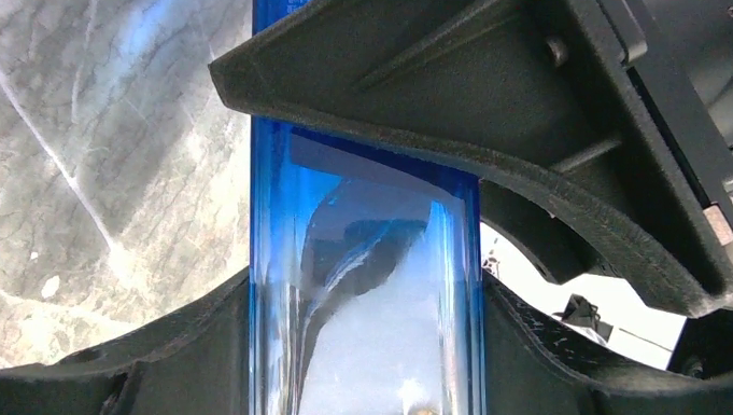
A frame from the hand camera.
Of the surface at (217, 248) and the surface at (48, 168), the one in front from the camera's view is the surface at (48, 168).
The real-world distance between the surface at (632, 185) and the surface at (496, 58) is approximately 4 centimetres.
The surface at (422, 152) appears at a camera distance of 11 centimetres.
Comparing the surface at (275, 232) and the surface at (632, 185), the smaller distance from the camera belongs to the surface at (632, 185).
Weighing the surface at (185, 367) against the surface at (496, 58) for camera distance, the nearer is the surface at (185, 367).
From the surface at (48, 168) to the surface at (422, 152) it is 14 centimetres.
